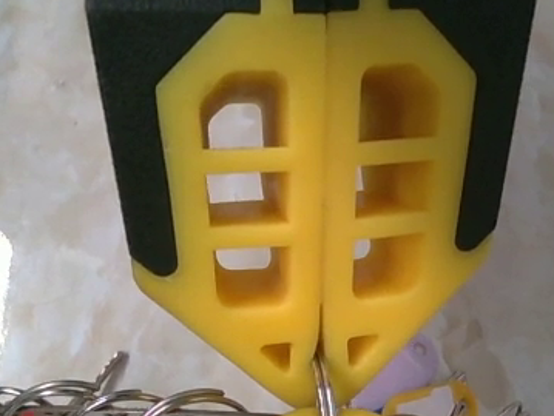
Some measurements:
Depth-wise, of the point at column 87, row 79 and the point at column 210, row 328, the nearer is the point at column 210, row 328.
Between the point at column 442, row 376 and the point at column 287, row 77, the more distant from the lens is the point at column 442, row 376.
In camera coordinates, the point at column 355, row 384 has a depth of 9.6 centimeters.
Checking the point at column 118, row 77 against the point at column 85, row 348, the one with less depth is the point at column 118, row 77.
